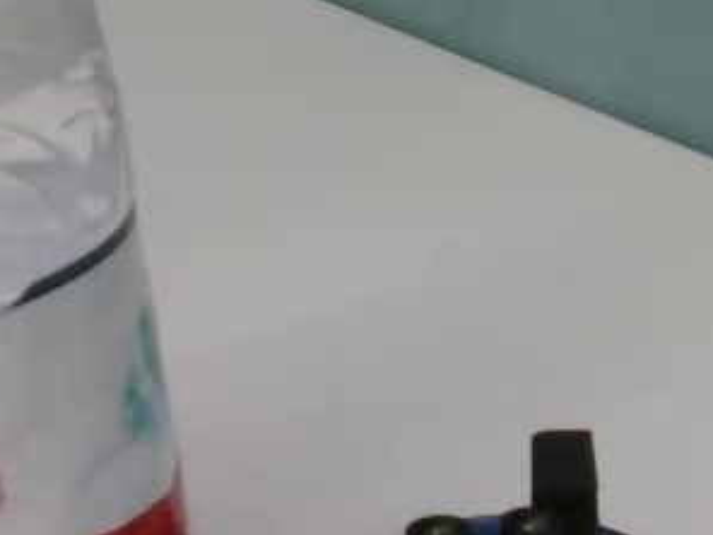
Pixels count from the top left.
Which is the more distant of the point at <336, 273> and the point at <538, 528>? The point at <336, 273>
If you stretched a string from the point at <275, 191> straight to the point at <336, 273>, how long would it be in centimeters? 7.4 cm
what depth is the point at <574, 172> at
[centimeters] 51.8 cm
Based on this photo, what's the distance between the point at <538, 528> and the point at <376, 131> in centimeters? 43.8 cm
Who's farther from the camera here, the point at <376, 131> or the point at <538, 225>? The point at <376, 131>
